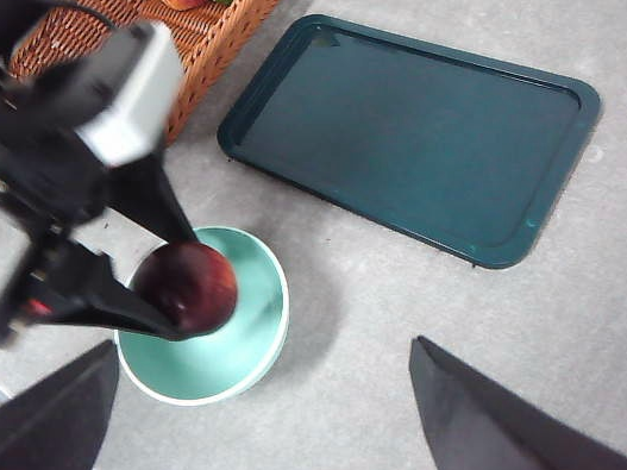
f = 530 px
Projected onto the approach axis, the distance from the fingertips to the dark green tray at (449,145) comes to 298 mm.
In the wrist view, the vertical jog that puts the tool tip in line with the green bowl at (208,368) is 159 mm down.
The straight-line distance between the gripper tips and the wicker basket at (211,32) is 380 mm.
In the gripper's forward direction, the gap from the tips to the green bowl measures 215 mm.
